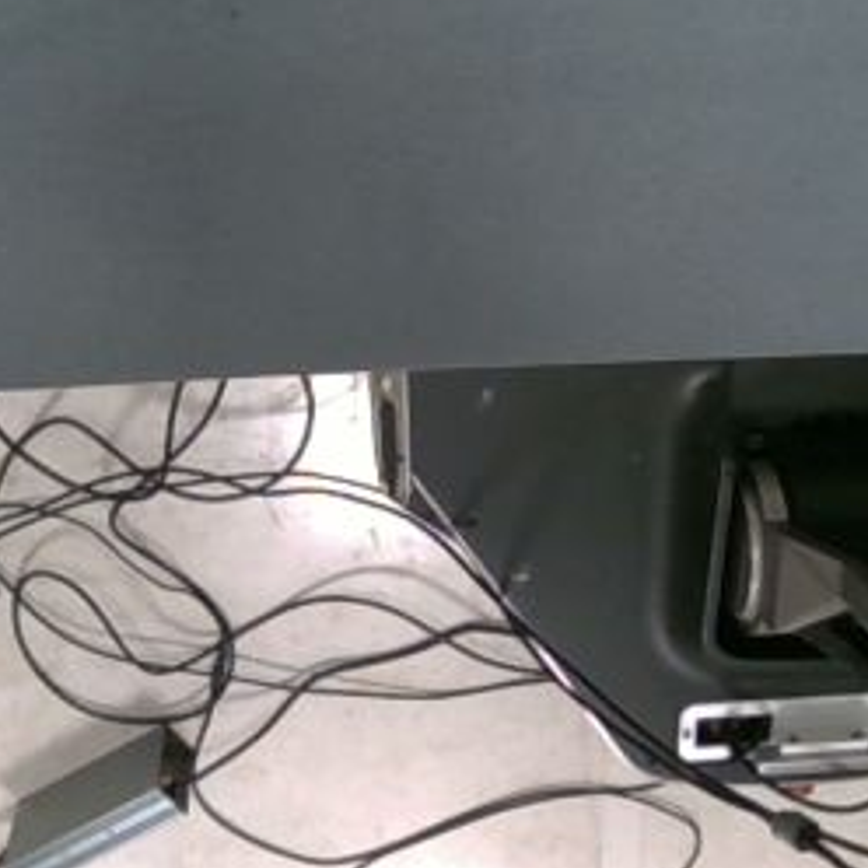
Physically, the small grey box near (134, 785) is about 0.7 feet in length.
